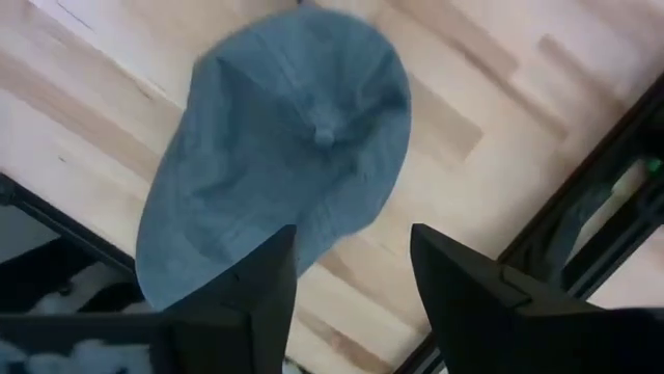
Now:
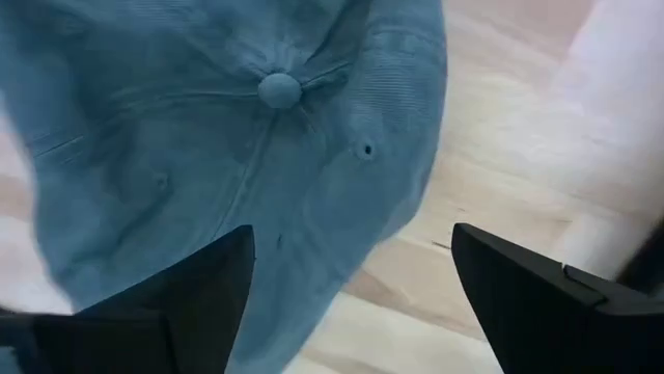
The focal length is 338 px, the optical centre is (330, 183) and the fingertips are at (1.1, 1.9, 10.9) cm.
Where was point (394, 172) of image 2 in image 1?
[372, 192]
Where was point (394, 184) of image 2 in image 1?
[371, 197]
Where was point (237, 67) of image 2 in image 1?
[309, 121]
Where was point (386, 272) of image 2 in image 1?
[346, 256]
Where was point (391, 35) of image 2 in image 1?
[388, 128]
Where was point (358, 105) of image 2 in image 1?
[365, 156]
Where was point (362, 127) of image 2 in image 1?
[365, 165]
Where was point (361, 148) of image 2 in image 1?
[362, 175]
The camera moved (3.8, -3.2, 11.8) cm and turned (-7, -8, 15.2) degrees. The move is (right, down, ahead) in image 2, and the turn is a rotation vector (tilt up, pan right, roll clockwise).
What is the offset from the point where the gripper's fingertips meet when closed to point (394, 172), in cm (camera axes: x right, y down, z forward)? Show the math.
Match in image 1: (372, 192)
Lens distortion: small
Corrected for the turn = (372, 192) rotated by (7, 8, -15.2) degrees = (416, 133)
Shift in y = 133 - 172 = -39 px
Pixels from centre = 133 - 183 = -50 px
Depth = (focal length * move down - pixels from centre * move ahead) / shift = (338 * (-3.2) - (-50) * 11.8) / (-39) = (-1081.6 - (-590)) / (-39) = -491.6 / (-39) = 12.6 cm
Right of the camera = (x - centre x) * depth / focal length = (394 - 330) * 12.6 / 338 = 2.4 cm
Down from the camera = (y - centre y) * depth / focal length = (172 - 183) * 12.6 / 338 = -0.4 cm
From the fingertips = (right, down, depth) - fingertips = (2.4, -0.4, 12.6) - (1.1, 1.9, 10.9) = (1.3, -2.3, 1.7) cm
Would the fingertips close on that exact spot? no
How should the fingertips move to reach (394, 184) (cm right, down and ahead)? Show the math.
Match in image 1: (371, 197)
Lens distortion: small
Corrected for the turn = (371, 197) rotated by (7, 8, -15.2) degrees = (417, 138)
Shift in y = 138 - 184 = -46 px
Pixels from centre = 138 - 183 = -45 px
Depth = (focal length * move down - pixels from centre * move ahead) / shift = (338 * (-3.2) - (-45) * 11.8) / (-46) = (-1081.6 - (-531)) / (-46) = -550.6 / (-46) = 12.0 cm
Right of the camera = (x - centre x) * depth / focal length = (394 - 330) * 12.0 / 338 = 2.3 cm
Down from the camera = (y - centre y) * depth / focal length = (184 - 183) * 12.0 / 338 = 0.0 cm
From the fingertips = (right, down, depth) - fingertips = (2.3, 0.0, 12.0) - (1.1, 1.9, 10.9) = (1.2, -1.9, 1.1) cm
Would the fingertips close on that exact spot? no
